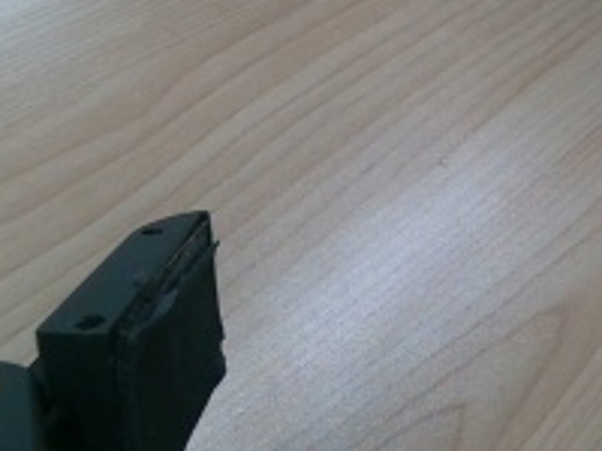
What's the depth of pixel (269, 359) in this frame? In millimetres, please. Digits only.
157
Does pixel (305, 263) or pixel (130, 434) sit farther from the camera?
pixel (305, 263)
In terms of depth, which comes first from the camera: pixel (272, 124) or pixel (576, 365)?
pixel (576, 365)
Quick one: depth of pixel (314, 245)? In millimetres, please. Digits only.
174
how far away is pixel (76, 233) from the camera in this shot
In millimetres, please. Digits only.
176
What is the distance between pixel (272, 124) and pixel (130, 434), measured point to point? In millimetres, please. Digits only.
132
Please estimate how far pixel (576, 365) lies from pixel (269, 359). In millimetres, please. Digits only.
76
